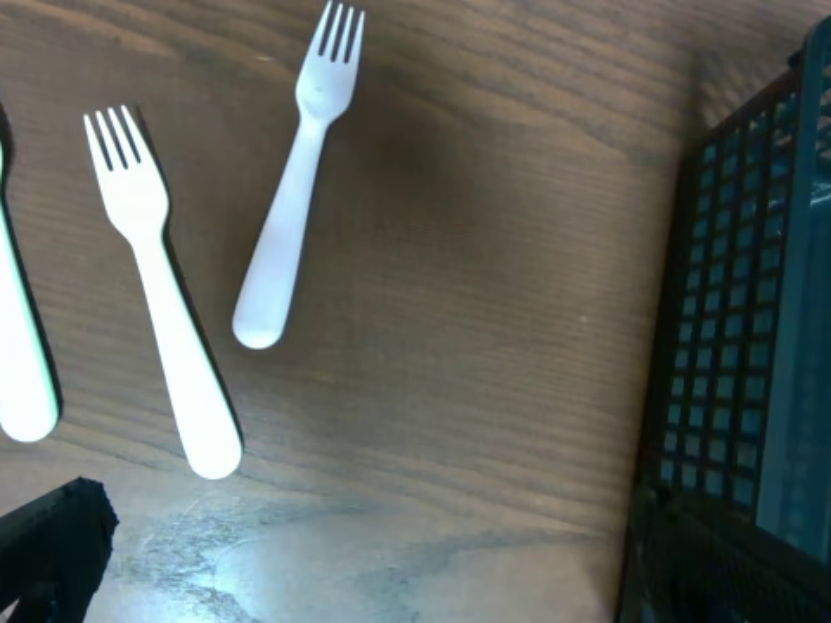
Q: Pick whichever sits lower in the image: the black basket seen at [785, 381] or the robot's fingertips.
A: The robot's fingertips are lower in the image.
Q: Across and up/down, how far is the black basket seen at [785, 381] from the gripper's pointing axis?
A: Move 14 cm to the right and 3 cm down.
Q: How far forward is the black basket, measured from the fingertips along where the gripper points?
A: The black basket is 9 cm ahead.
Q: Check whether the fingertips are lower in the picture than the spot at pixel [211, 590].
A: No.
